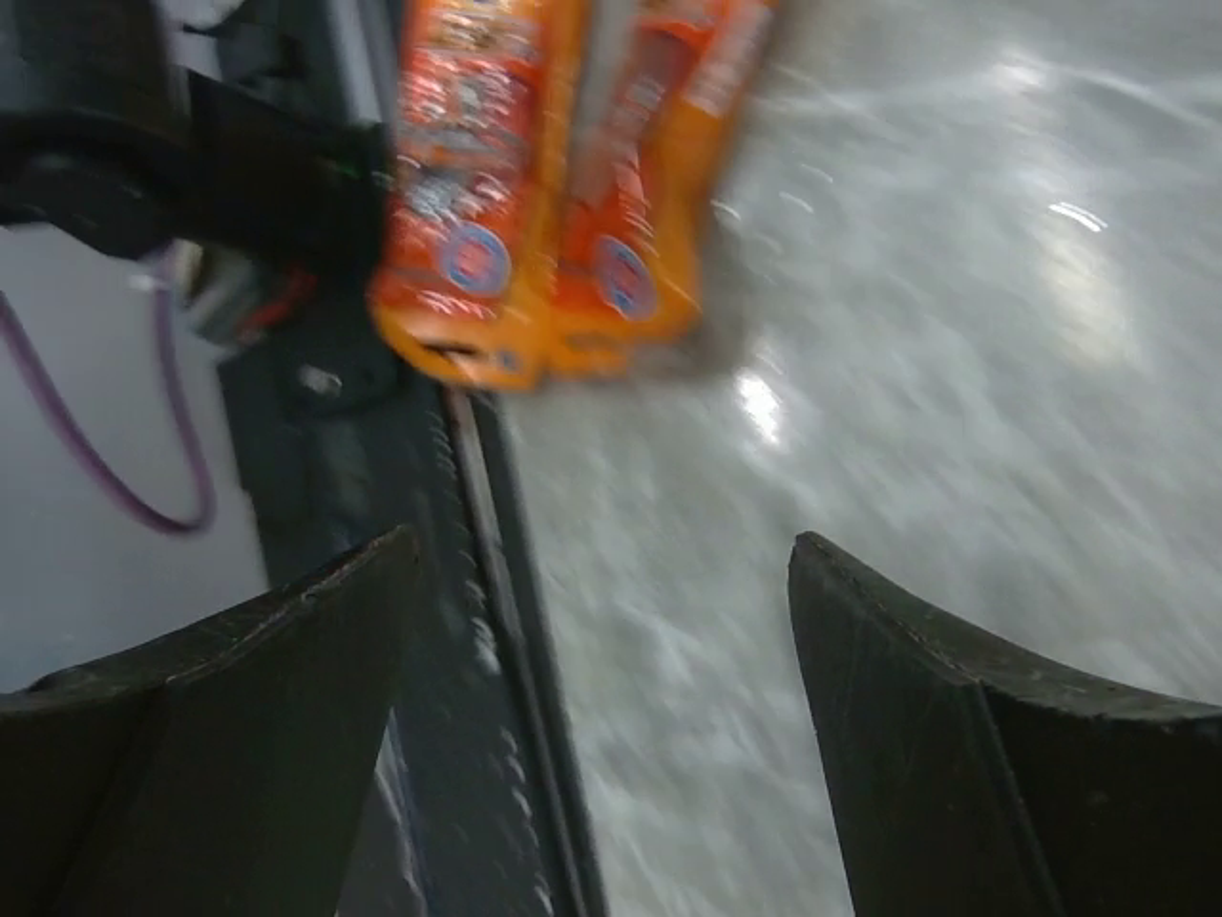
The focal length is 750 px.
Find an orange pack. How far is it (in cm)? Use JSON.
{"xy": [464, 281], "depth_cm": 28.1}
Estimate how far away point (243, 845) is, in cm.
8.3
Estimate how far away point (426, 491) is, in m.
0.314
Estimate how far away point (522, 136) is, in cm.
26.9
